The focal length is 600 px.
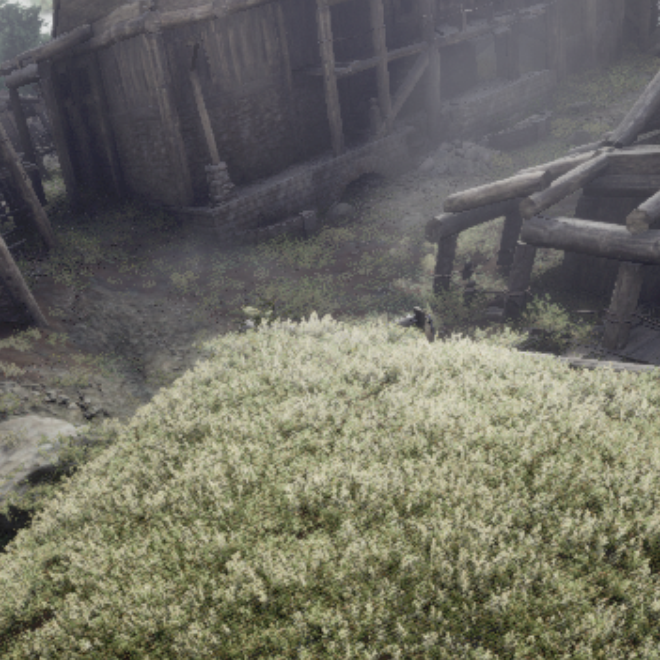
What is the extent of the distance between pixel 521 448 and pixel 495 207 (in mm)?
12225

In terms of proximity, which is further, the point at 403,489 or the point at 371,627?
the point at 403,489

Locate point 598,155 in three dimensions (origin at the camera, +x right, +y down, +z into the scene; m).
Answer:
(5.53, -3.52, 15.01)

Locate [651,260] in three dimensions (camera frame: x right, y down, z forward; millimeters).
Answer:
(5397, -1034, 11975)

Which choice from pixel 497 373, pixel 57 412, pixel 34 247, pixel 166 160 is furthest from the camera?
pixel 166 160

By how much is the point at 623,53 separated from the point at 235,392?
35.2m

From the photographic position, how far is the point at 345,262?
18755 mm

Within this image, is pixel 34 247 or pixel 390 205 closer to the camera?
pixel 34 247

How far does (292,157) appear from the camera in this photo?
2436 cm

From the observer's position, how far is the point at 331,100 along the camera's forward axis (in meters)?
22.3

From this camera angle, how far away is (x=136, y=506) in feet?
17.5

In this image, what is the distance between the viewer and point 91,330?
592 inches

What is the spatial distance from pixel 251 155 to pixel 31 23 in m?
68.8

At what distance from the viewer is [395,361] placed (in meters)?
6.56

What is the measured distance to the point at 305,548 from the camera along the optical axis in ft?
14.2

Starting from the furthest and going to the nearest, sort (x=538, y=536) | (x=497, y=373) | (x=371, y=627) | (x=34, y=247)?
(x=34, y=247) > (x=497, y=373) > (x=538, y=536) > (x=371, y=627)

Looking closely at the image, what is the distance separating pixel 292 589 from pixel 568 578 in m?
1.82

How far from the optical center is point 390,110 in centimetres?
2400

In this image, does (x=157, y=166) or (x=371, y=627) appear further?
(x=157, y=166)

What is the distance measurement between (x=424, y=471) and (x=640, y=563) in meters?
1.56

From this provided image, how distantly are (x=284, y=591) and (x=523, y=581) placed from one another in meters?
1.59

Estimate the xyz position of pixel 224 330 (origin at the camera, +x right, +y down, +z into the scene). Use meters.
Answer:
(-2.82, 0.05, 15.78)

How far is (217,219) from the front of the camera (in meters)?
19.9
